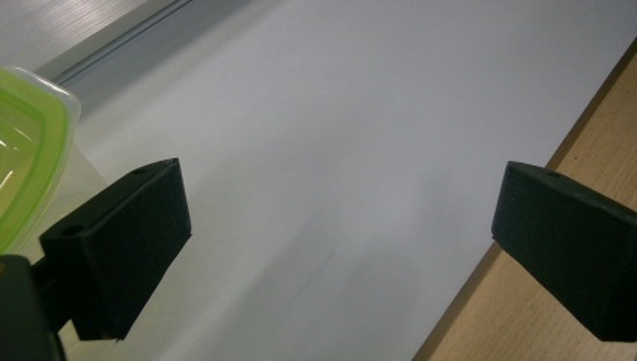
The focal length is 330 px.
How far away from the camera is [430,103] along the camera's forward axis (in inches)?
6.58

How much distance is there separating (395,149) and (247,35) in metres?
0.128

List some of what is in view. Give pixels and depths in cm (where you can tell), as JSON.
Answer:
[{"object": "wooden strip", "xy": [600, 113], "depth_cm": 16.7}, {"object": "small round green-lidded tub", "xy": [23, 151]}]

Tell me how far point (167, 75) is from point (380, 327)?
0.603 feet

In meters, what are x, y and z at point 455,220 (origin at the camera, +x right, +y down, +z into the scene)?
(0.057, 0.016, 0.134)

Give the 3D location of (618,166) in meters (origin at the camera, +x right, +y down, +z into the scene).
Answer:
(0.140, -0.007, 0.151)

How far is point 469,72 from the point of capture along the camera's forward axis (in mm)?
174

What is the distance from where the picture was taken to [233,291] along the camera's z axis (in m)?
0.129

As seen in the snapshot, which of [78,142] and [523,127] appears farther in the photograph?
[78,142]

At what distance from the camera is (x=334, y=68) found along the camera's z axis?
187 mm

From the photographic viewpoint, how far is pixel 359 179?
0.488 feet

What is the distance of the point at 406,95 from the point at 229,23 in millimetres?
132

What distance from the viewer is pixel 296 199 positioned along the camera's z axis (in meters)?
0.147

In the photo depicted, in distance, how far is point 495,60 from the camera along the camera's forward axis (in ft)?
0.581

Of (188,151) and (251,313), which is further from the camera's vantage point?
(188,151)

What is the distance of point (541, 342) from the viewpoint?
0.393 feet

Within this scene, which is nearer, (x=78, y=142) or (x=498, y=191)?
(x=498, y=191)

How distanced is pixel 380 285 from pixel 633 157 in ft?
0.452
